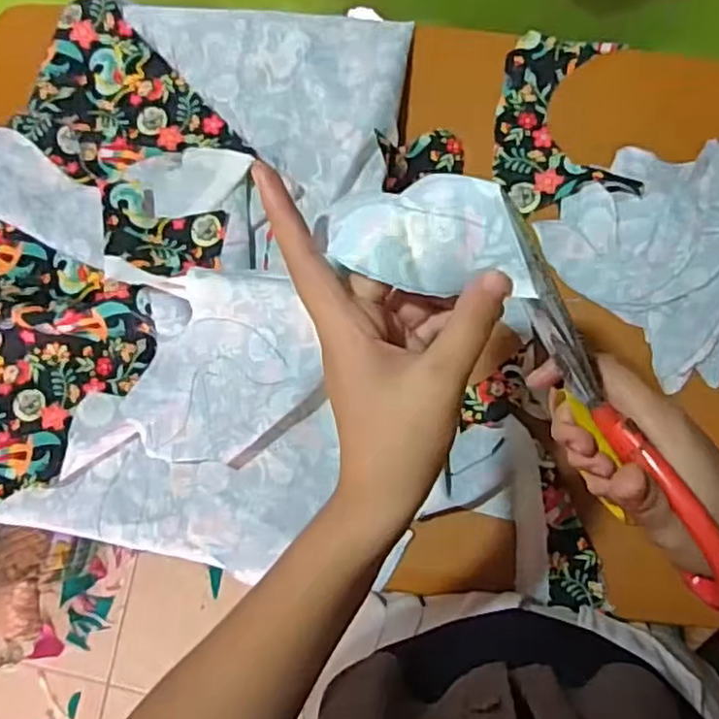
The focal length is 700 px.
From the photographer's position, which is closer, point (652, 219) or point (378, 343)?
point (378, 343)

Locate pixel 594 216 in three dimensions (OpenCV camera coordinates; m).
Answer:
(0.196, -0.119, 0.574)

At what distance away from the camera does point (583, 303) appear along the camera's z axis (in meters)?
0.560

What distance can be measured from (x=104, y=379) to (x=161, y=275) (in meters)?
0.106

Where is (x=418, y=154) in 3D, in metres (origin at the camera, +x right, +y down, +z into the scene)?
(0.053, -0.179, 0.616)

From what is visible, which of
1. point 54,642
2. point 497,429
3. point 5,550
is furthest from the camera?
point 54,642

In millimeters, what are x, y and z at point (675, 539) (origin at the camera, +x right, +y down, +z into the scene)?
(129, 73, 274)

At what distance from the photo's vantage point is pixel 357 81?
0.611 meters

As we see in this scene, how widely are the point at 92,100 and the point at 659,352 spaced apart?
550mm

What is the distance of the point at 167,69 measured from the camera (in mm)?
663

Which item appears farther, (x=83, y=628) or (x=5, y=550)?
(x=83, y=628)

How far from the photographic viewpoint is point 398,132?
0.607 m

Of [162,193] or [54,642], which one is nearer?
[162,193]

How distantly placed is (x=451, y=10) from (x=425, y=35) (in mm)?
293

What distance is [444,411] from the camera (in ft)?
0.911

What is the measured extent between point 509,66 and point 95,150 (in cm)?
37.8

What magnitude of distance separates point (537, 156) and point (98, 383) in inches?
16.69

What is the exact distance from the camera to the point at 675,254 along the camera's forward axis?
547mm

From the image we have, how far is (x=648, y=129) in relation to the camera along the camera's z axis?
59.7cm

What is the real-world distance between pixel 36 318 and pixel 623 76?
21.44 inches

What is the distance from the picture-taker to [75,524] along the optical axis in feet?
1.947

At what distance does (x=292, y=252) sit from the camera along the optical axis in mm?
278

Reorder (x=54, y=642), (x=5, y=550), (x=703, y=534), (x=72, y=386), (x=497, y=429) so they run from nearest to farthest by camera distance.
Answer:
(x=703, y=534) → (x=497, y=429) → (x=72, y=386) → (x=5, y=550) → (x=54, y=642)
